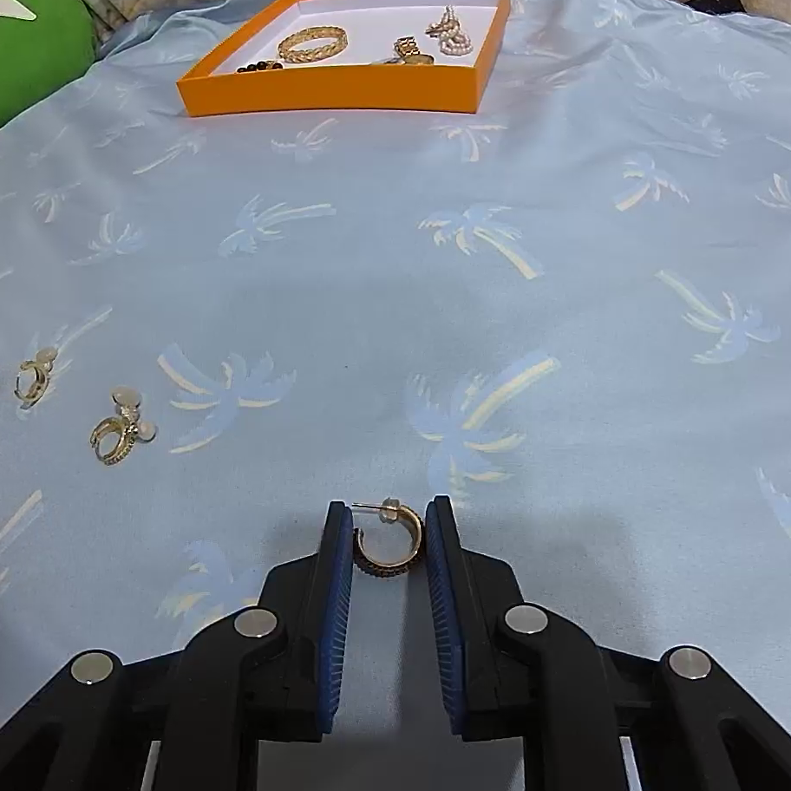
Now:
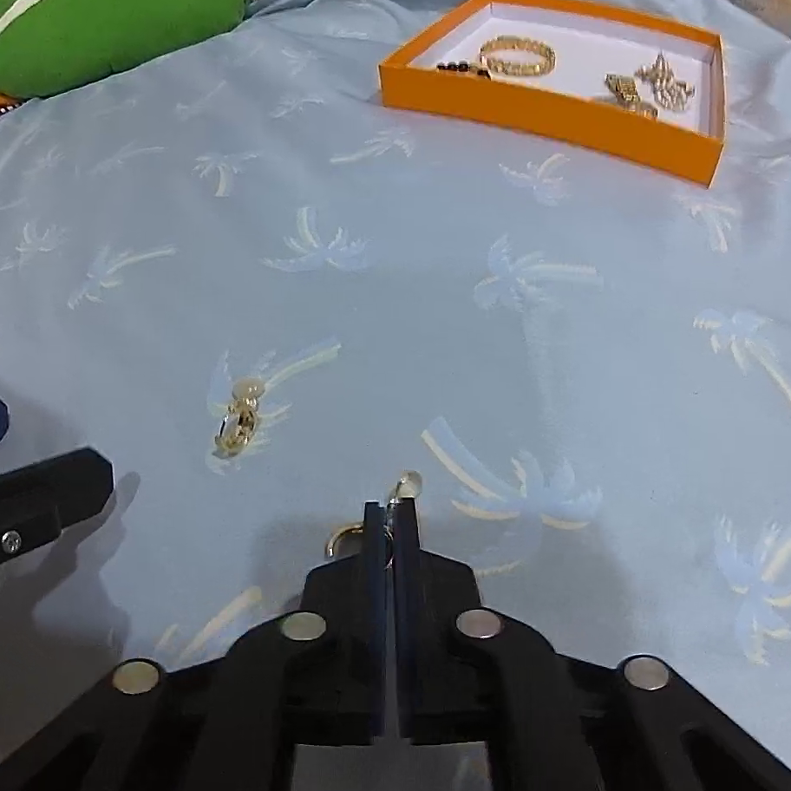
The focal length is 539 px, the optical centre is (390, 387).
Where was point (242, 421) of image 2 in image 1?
[39, 380]
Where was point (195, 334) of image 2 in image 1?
[18, 327]
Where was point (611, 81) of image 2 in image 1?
[399, 44]
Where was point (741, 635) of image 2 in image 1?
[435, 479]
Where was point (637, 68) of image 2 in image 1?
[426, 27]
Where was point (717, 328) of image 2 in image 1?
[445, 224]
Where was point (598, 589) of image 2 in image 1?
[282, 450]
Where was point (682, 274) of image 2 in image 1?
[418, 189]
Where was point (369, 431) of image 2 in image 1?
[121, 364]
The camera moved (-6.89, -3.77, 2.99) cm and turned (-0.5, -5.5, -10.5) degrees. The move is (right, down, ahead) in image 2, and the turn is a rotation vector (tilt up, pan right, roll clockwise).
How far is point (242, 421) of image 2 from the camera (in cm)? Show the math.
In image 1: (39, 380)
Lens distortion: too large to triangulate
Depth ≈ 15.5 cm
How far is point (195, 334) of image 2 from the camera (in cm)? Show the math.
In image 1: (18, 327)
Lens distortion: too large to triangulate
Depth ≈ 18.1 cm
